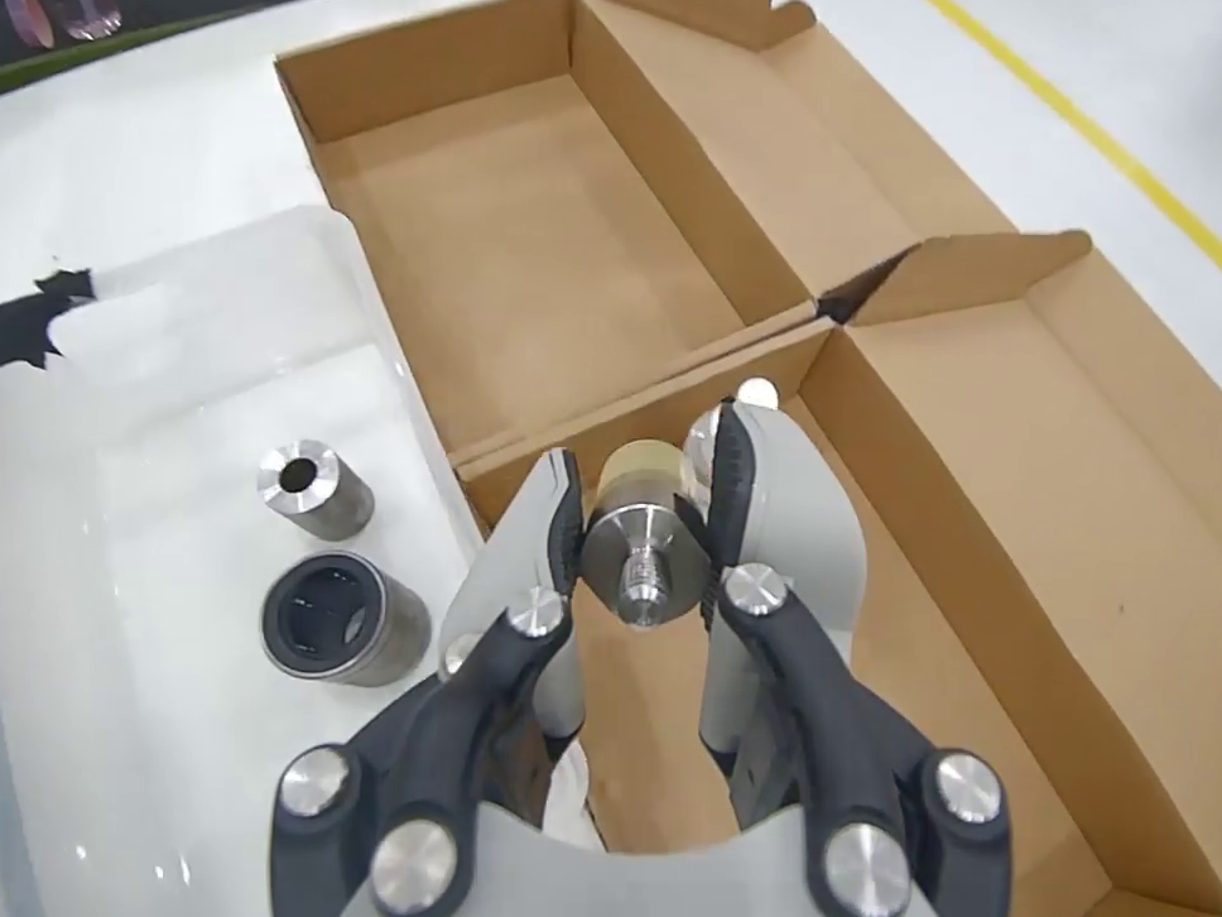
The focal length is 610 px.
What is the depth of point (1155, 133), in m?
1.592
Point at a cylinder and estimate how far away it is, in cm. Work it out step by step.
Pixel: (303, 479)
Edges: (264, 456), (367, 520)
Span in the image = sqrt((367 - 264)**2 + (520 - 456)**2) = 121 px
Physical span ~ 5.8 cm
Depth = focal length * physical span / span in the image = 610 * 5.8 / 121 = 29.2 cm
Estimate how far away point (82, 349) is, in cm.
28.1
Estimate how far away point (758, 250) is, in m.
0.357
